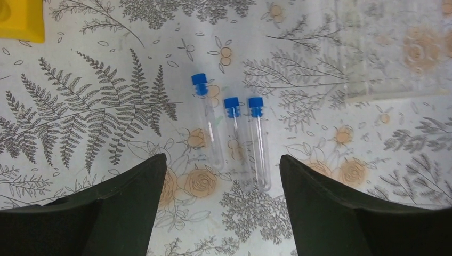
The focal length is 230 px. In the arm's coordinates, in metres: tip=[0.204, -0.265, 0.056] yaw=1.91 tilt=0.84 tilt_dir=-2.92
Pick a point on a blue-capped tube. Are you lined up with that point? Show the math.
Blue-capped tube: at (214, 152)
Spot straight below the gripper: (216, 148)
Gap right in the picture ≈ -0.001 m
Gap up in the picture ≈ -0.004 m
Picture right, in the arm's axes = (cos(yaw), sin(yaw)) = (cos(1.91), sin(1.91)) = (-0.333, 0.943)
Picture up, in the arm's axes = (-sin(yaw), cos(yaw)) = (-0.943, -0.333)
Move = gap right × picture right + gap up × picture up = -0.001 × (-0.333, 0.943) + (-0.004) × (-0.943, -0.333) = (0.004, 0.000) m
Target = tip + move = (0.204, -0.265) + (0.004, 0.000) = (0.208, -0.265) m
Distance to move = √(0.004² + 0.000²) = 0.004 m
Lined up (within 0.02 m)? 0.004 < 0.02, so yes
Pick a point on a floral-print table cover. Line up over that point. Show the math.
Floral-print table cover: at (98, 112)
Spot straight below the gripper: (216, 148)
Gap right in the picture ≈ -0.100 m
Gap up in the picture ≈ 0.031 m
Picture right, in the arm's axes = (cos(yaw), sin(yaw)) = (cos(1.91), sin(1.91)) = (-0.333, 0.943)
Picture up, in the arm's axes = (-sin(yaw), cos(yaw)) = (-0.943, -0.333)
Move = gap right × picture right + gap up × picture up = -0.100 × (-0.333, 0.943) + 0.031 × (-0.943, -0.333) = (0.004, -0.105) m
Target = tip + move = (0.204, -0.265) + (0.004, -0.105) = (0.208, -0.370) m
Distance to move = √(0.004² + (-0.105)²) = 0.105 m
Lined up before moving (within 0.02 m)? 0.105 ≥ 0.02, so no
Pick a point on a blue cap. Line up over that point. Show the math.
Blue cap: at (198, 78)
Spot straight below the gripper: (216, 148)
Gap right in the picture ≈ -0.016 m
Gap up in the picture ≈ 0.060 m
Picture right, in the arm's axes = (cos(yaw), sin(yaw)) = (cos(1.91), sin(1.91)) = (-0.333, 0.943)
Picture up, in the arm's axes = (-sin(yaw), cos(yaw)) = (-0.943, -0.333)
Move = gap right × picture right + gap up × picture up = -0.016 × (-0.333, 0.943) + 0.060 × (-0.943, -0.333) = (-0.051, -0.035) m
Target = tip + move = (0.204, -0.265) + (-0.051, -0.035) = (0.153, -0.300) m
Distance to move = √((-0.051)² + (-0.035)²) = 0.062 m
Lined up before moving (within 0.02 m)? 0.062 ≥ 0.02, so no
